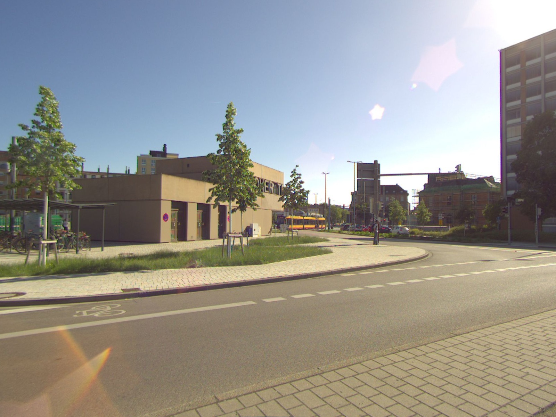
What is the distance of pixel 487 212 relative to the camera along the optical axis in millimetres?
60707

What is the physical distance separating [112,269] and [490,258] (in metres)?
14.0

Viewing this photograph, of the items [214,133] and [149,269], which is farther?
[214,133]

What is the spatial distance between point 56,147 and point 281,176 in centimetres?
3271

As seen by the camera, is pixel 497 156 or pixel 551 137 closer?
pixel 551 137

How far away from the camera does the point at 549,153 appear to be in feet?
145

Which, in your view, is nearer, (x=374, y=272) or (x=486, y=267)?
(x=374, y=272)

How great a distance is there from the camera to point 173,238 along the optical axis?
24.6 meters

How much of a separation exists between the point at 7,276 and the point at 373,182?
75.7 feet

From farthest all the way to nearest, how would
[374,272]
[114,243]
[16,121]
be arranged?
[114,243] > [16,121] > [374,272]

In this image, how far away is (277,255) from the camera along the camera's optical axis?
1368 centimetres

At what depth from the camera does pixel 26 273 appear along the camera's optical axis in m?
9.84

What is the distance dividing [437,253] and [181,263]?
11.6 meters

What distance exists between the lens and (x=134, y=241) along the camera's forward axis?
73.4 ft

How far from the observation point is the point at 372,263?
1181 cm

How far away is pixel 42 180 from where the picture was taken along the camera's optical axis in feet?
38.1

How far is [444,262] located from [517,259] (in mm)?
3553

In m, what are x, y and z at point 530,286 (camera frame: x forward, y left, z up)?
(7.75, -5.60, -1.66)

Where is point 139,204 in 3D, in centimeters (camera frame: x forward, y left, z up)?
(2367, 966, 29)

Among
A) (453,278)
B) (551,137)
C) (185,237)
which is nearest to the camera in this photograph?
(453,278)

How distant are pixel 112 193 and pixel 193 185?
19.0ft

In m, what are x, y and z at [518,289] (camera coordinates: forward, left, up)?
(7.23, -5.00, -1.63)

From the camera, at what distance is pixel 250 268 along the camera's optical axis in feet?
34.2
